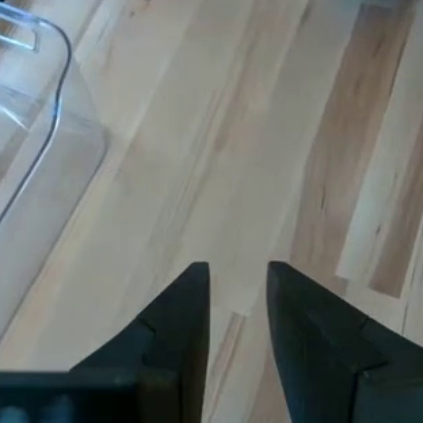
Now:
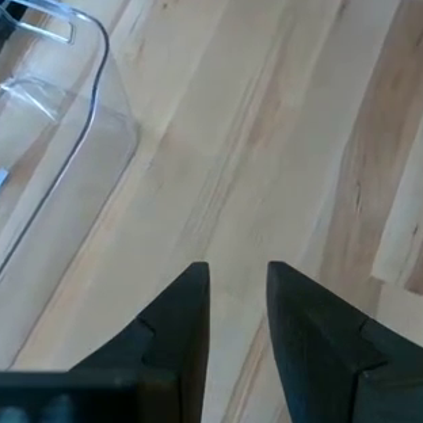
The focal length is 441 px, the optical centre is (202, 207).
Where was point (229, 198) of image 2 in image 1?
[197, 203]
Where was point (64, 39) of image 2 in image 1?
[29, 48]
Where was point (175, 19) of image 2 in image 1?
[142, 27]
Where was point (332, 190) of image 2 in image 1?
[298, 193]
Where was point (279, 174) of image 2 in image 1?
[246, 178]
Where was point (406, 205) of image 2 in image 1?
[368, 206]
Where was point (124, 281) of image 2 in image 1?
[93, 287]
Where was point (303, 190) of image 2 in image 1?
[269, 193]
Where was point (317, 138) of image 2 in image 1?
[283, 142]
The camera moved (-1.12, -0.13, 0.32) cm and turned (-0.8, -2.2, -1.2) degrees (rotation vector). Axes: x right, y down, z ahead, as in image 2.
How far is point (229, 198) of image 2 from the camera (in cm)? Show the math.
Same point in image 1: (197, 203)
Lens distortion: small
Corrected for the turn = (197, 203) rotated by (0.8, 2.2, 1.2) degrees = (214, 197)
Parallax in x = 214 − 229 = -15 px
Pixels from centre = 214 − 202 = 12 px
Depth = (focal length × move right − pixels from centre × move ahead) / parallax = (441 × (-1.12) − 12 × 0.32) / (-15) = (-493.92 − 3.84) / (-15) = -497.76 / (-15) = 33.2 cm
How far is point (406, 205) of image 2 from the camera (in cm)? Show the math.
Same point in image 1: (368, 206)
Lens distortion: small
Corrected for the turn = (368, 206) rotated by (0.8, 2.2, 1.2) degrees = (388, 203)
Parallax in x = 388 − 406 = -18 px
Pixels from centre = 388 − 202 = 186 px
Depth = (focal length × move right − pixels from centre × move ahead) / parallax = (441 × (-1.12) − 186 × 0.32) / (-18) = (-493.92 − 59.52) / (-18) = -553.44 / (-18) = 30.7 cm
